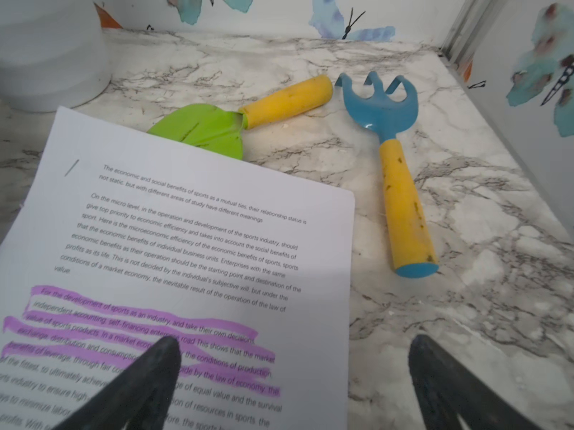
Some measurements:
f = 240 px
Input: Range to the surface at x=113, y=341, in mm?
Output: 129mm from the camera.
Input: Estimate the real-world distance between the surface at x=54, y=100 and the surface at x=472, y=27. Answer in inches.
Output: I'd say 20.9in.
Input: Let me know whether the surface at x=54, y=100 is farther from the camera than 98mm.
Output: yes
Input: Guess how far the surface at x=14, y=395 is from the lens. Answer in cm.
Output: Roughly 11.5cm from the viewpoint.
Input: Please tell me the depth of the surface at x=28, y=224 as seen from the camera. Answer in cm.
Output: Depth: 15.5cm.
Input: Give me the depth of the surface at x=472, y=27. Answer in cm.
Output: It's about 35.9cm away.
